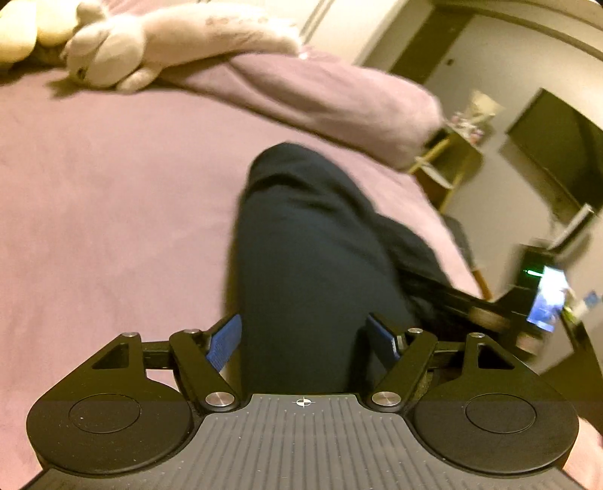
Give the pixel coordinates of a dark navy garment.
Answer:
(309, 249)

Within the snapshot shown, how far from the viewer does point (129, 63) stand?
1.298 ft

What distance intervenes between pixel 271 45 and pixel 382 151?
0.40 metres

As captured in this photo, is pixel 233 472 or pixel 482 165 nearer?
pixel 233 472

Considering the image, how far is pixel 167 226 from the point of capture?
0.885 ft

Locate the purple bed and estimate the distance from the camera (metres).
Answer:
[113, 211], 0.250 metres

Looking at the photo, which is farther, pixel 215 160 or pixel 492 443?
pixel 215 160

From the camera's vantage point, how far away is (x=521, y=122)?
1.45m

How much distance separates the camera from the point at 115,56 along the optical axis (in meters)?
0.36

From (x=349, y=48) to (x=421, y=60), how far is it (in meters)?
1.61

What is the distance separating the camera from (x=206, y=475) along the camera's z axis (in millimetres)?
37

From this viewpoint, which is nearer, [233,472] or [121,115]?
[233,472]

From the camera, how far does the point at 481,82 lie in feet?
6.12

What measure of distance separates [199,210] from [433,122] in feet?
2.31

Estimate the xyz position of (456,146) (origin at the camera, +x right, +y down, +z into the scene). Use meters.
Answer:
(1.311, -0.878, 2.043)

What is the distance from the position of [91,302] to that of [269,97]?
0.56 m

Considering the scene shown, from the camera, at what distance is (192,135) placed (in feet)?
1.37

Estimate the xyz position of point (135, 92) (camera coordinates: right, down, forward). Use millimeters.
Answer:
(-350, -328, 447)

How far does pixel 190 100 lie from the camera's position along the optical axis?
506 millimetres
